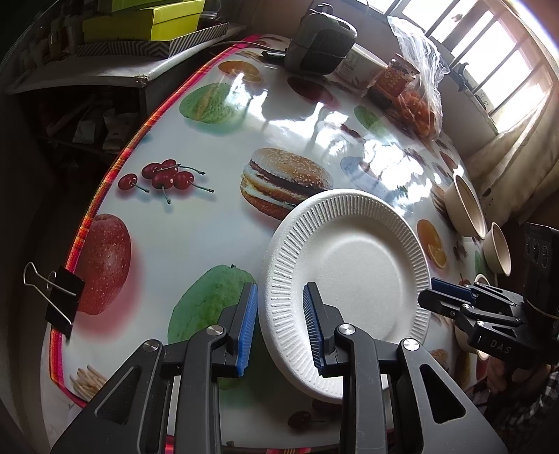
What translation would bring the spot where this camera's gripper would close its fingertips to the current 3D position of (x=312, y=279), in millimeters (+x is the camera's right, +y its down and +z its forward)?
(25, -3, 18)

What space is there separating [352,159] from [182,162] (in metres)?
0.197

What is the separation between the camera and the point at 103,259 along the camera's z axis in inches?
4.78

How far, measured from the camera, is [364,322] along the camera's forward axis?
155mm

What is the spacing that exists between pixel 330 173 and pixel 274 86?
0.171 metres

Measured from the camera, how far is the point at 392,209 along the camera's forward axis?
18.0 centimetres

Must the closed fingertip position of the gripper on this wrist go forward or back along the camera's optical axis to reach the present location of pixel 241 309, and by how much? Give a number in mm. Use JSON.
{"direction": "back", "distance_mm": 38}

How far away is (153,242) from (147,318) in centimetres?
5.6

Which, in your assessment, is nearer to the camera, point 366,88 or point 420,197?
point 420,197

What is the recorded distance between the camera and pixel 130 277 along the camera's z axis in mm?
126

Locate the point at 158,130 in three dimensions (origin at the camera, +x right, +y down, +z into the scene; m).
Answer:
(-0.121, -0.106, 0.175)

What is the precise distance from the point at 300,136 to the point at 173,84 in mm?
317

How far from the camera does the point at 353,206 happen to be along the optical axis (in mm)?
173

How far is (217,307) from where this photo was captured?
14.0 centimetres

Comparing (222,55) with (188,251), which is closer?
(188,251)

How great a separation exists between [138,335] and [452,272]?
387mm

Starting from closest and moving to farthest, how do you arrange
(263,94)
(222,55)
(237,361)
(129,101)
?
(237,361) < (263,94) < (222,55) < (129,101)

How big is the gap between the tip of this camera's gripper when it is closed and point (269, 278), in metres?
0.009

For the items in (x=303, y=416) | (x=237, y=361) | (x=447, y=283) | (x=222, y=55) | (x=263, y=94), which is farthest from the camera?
(x=222, y=55)

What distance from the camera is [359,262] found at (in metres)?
0.169

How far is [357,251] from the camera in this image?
6.79 inches

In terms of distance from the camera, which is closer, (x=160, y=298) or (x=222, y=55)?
(x=160, y=298)

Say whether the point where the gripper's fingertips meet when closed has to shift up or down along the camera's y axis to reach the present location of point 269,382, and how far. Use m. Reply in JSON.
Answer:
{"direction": "down", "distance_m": 0.072}

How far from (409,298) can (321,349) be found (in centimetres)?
15.1

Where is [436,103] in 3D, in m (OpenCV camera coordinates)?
(0.404, -0.337, 0.359)

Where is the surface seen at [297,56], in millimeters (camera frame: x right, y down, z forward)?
(32, -299, 268)

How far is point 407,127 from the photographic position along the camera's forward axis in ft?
1.285
